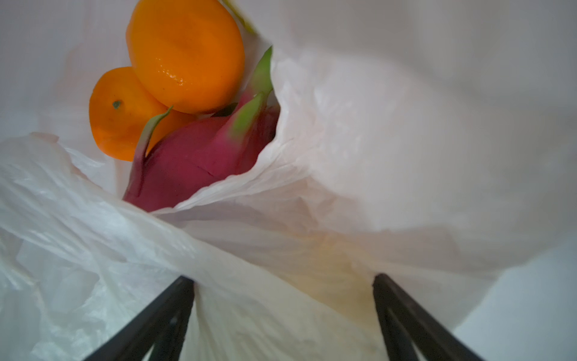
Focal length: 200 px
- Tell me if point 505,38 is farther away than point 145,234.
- Yes
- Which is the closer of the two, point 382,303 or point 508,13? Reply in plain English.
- Of the two, point 382,303 and point 508,13, the one nearest the camera is point 382,303.
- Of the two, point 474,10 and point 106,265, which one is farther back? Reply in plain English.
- Between point 474,10 and point 106,265, the object deeper in the scene is point 474,10.
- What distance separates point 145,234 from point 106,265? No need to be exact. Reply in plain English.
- The 3D distance between point 145,234 and point 106,265 comes to 30 millimeters.
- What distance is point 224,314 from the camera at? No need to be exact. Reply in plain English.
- Measured from the camera, point 224,314 is 87 millimeters away.
